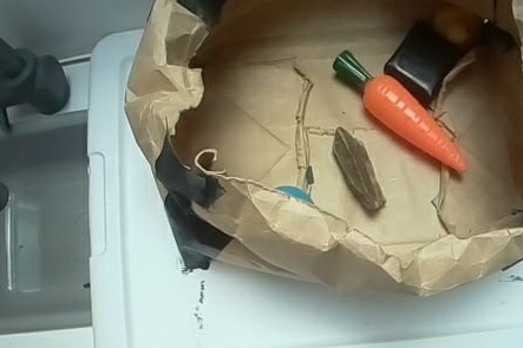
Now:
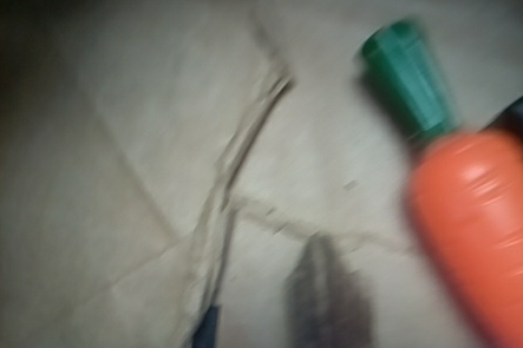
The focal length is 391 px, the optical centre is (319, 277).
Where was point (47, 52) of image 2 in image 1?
[219, 98]
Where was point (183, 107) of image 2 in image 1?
[277, 103]
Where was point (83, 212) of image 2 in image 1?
[251, 148]
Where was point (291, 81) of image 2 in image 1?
[312, 84]
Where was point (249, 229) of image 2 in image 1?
[313, 136]
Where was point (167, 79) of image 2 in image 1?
[268, 95]
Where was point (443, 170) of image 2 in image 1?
[371, 91]
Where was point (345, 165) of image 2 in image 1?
[340, 105]
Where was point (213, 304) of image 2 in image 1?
[309, 165]
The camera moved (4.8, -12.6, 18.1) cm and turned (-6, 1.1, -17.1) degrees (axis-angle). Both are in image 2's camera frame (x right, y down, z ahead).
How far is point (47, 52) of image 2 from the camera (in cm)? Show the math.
Match in image 1: (219, 98)
Lens distortion: too large to triangulate
Estimated depth ≈ 11.1 cm
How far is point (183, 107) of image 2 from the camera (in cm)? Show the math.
Match in image 1: (277, 103)
Lens distortion: small
With the camera's turn undone = (277, 103) rotated by (6, -1.1, 17.1) degrees = (329, 46)
Parallax in x = 329 - 183 = 146 px
Pixels from centre = 329 - 319 = 10 px
Depth = (focal length · move right - pixels from centre · move ahead) / parallax = (391 · 4.8 - 10 · 18.1) / 146 = (1876.8 - 181) / 146 = 1695.8 / 146 = 11.6 cm
